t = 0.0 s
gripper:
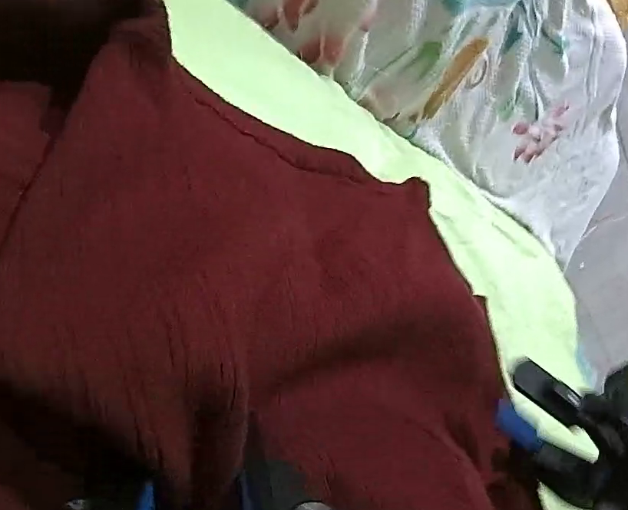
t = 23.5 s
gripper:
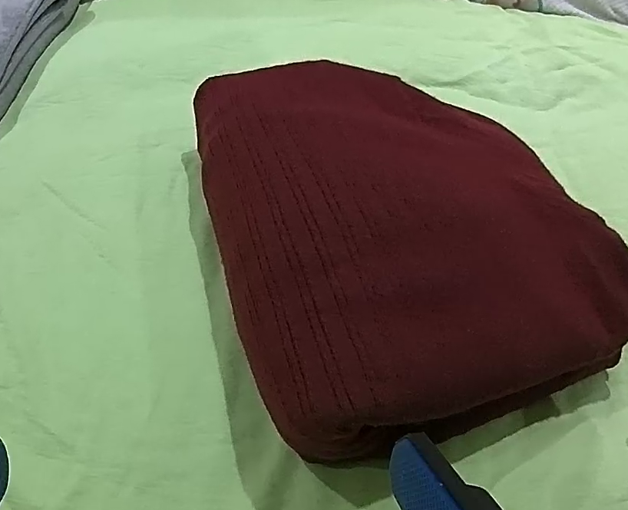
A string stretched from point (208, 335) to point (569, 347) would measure 0.188 m.
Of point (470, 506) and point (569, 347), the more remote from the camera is point (569, 347).
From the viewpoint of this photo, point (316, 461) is 0.200 m away.
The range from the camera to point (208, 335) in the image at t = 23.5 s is 0.244 m.
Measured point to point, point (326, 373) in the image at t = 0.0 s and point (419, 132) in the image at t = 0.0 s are 0.429 m apart.
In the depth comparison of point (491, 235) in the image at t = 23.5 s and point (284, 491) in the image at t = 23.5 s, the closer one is point (284, 491) in the image at t = 23.5 s.
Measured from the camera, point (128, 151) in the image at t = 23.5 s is 0.344 m away.
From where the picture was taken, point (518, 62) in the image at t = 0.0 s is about 0.538 m away.
